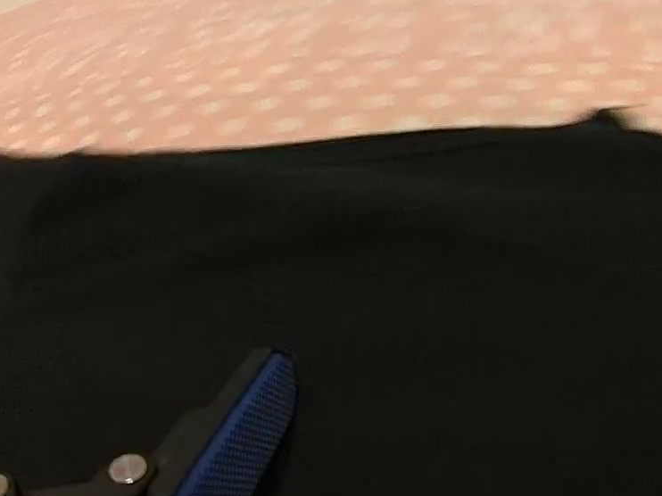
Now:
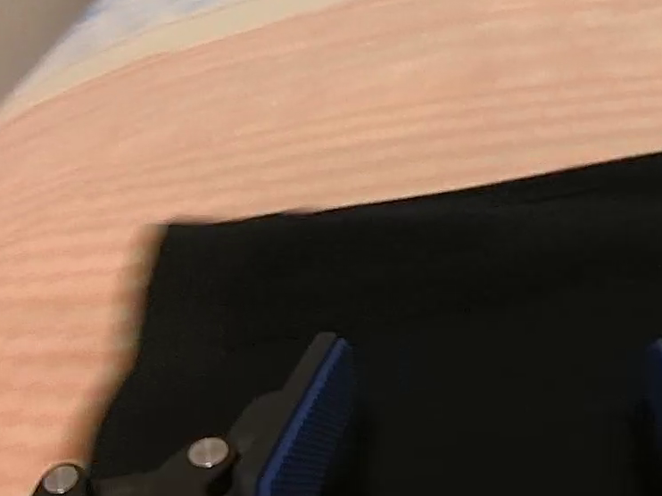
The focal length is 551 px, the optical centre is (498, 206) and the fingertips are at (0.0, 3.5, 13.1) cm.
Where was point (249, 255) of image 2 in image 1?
[54, 185]
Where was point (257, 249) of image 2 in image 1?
[63, 180]
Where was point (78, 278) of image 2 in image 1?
out of view
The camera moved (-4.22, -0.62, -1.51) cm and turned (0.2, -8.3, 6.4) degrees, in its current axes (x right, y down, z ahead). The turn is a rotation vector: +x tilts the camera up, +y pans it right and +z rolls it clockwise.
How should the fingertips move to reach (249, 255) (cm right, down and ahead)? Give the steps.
Match in image 1: (54, 185)
Lens distortion: too large to triangulate
Depth ~ 17.8 cm
Right of the camera ~ -8.7 cm
Down from the camera ~ 1.7 cm
From the fingertips = (right, down, depth) - fingertips = (-8.7, 1.7, 17.8) - (0.0, 3.5, 13.1) = (-8.7, -1.8, 4.7) cm
Between the fingers? no
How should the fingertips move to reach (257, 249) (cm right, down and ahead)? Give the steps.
Match in image 1: (63, 180)
Lens distortion: too large to triangulate
Depth ~ 17.9 cm
Right of the camera ~ -8.4 cm
Down from the camera ~ 1.5 cm
From the fingertips = (right, down, depth) - fingertips = (-8.4, 1.5, 17.9) - (0.0, 3.5, 13.1) = (-8.4, -2.0, 4.8) cm
Between the fingers? no
